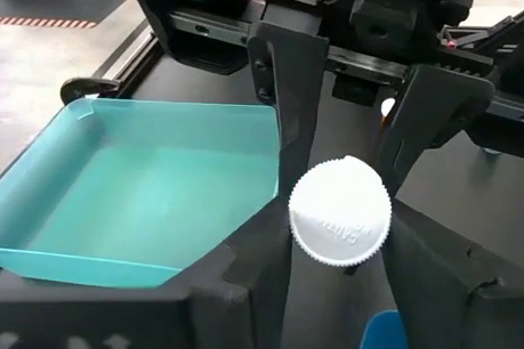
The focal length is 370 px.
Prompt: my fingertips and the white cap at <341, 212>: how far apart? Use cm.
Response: I estimate 1.8 cm.

